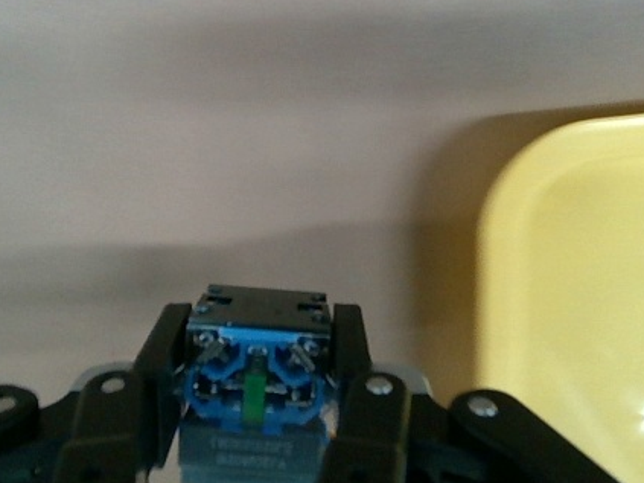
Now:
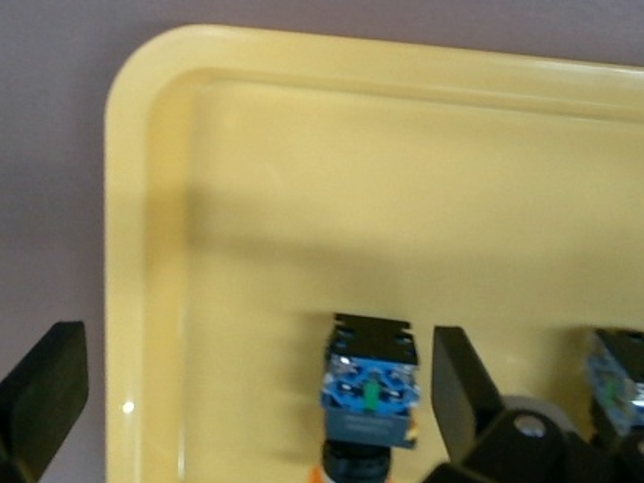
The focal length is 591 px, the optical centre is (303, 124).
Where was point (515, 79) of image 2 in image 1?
out of view
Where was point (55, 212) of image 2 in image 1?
[372, 333]
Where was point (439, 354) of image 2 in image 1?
on the gripper
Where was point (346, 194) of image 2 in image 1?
out of view
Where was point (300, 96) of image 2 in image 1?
[610, 161]
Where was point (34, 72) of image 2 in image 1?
[345, 196]
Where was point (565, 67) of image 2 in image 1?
out of view
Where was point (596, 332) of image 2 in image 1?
out of view
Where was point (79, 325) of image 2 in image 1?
on the gripper
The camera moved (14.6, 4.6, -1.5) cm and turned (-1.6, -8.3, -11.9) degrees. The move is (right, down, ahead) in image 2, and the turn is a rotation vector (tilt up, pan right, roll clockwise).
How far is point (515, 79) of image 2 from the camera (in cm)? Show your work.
Match in image 1: out of view, so can't triangulate
Depth by eye: about 19.5 cm
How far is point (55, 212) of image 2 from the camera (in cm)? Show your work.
Match in image 1: (372, 333)
Lens distortion: small
Without the rotation = (372, 333) rotated by (1.6, 8.3, 11.9) degrees = (415, 338)
Parallax in x = 415 - 55 = 360 px
Pixels from centre = 415 - 303 = 112 px
Depth = (focal length * move right - pixels from centre * move ahead) / parallax = (591 * 14.6 - 112 * (-1.5)) / 360 = (8628.6 - (-168)) / 360 = 8796.6 / 360 = 24.4 cm
